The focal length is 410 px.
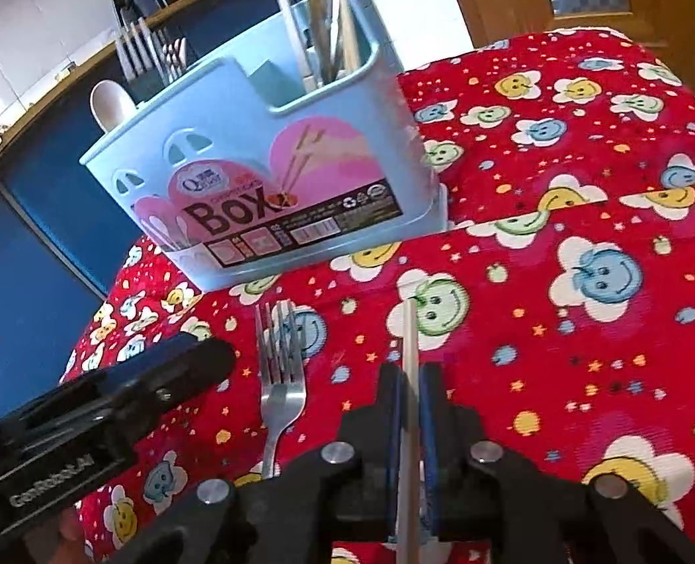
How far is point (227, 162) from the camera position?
0.184 meters

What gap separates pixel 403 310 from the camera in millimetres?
174

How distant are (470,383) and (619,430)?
0.060 meters

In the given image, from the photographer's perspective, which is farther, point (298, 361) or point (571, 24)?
point (571, 24)

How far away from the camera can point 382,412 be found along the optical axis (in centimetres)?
9.4

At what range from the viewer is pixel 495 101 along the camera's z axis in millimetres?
284

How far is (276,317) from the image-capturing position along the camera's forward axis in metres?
0.217

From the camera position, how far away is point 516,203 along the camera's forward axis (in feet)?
0.665

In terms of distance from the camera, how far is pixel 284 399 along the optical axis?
189 mm

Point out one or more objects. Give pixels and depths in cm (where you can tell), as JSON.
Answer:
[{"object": "white spoon", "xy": [109, 102], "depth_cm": 23.0}, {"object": "blue utensil box", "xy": [274, 170], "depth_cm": 18.9}, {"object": "single pale chopstick", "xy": [408, 341]}]

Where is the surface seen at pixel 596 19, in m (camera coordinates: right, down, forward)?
(0.724, -0.810, 0.868)

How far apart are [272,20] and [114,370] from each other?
0.661 ft

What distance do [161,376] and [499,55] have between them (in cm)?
36.2

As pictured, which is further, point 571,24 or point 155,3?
point 571,24

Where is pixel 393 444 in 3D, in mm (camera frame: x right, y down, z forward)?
(9, 35, 82)

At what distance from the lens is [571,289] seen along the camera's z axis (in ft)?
0.479

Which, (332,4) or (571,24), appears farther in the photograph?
(571,24)

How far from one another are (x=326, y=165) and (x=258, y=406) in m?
0.122
